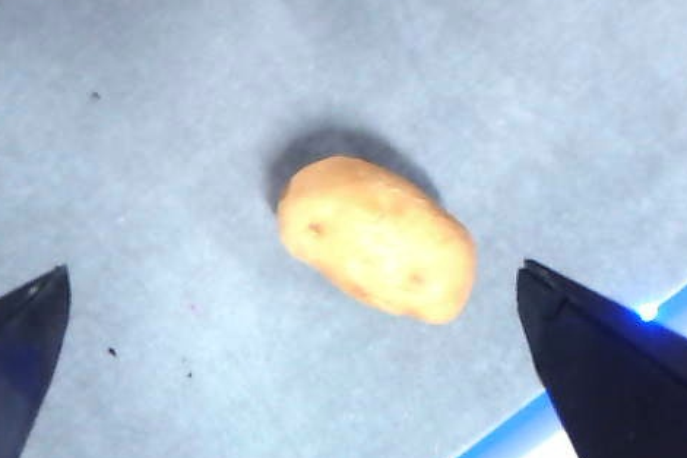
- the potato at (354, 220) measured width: 5.4 centimetres
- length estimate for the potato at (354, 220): 9.1 centimetres
